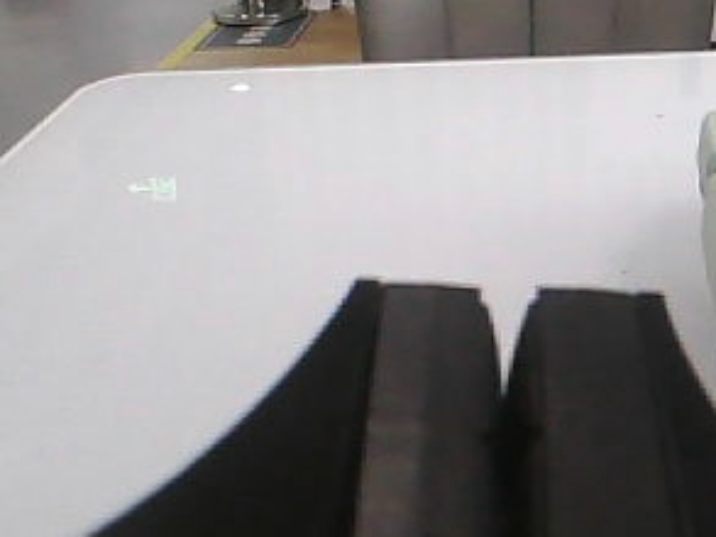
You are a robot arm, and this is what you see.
camera-to-point at column 211, row 208 distance: 70.6 cm
camera depth of the point at column 123, row 391: 53.7 cm
the point at column 240, row 216/the point at column 238, row 403 farther from lens: The point at column 240, row 216
the point at column 604, row 37 depth estimate: 155.2 cm
camera range to the point at column 233, row 411: 51.2 cm
the point at column 673, row 511 camera distance: 8.4 cm
